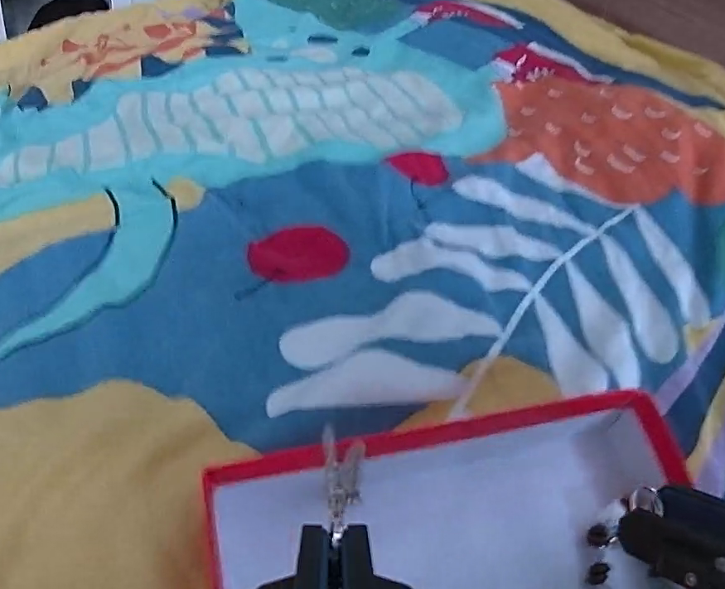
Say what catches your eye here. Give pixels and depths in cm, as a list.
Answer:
- red tray (494,567): 18.7 cm

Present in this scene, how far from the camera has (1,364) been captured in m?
0.23

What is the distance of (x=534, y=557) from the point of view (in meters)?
0.19

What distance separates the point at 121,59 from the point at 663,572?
73.4 centimetres

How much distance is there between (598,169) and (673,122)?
10.6 centimetres

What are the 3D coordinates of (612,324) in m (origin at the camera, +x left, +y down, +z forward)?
(-0.159, 0.012, 0.297)

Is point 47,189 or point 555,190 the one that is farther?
point 555,190

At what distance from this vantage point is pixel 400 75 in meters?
0.54

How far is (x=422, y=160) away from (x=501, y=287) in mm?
148

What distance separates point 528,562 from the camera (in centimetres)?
19.0

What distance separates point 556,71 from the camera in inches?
20.54

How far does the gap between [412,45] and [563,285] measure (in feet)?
1.36

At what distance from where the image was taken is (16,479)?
0.597ft

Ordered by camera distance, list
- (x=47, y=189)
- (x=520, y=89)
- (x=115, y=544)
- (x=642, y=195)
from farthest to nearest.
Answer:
1. (x=520, y=89)
2. (x=642, y=195)
3. (x=47, y=189)
4. (x=115, y=544)

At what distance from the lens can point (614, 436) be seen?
0.23 m

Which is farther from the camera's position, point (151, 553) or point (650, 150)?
point (650, 150)

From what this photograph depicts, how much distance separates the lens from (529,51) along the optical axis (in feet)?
1.80

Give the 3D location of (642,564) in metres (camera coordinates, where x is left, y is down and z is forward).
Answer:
(-0.137, 0.120, 0.190)
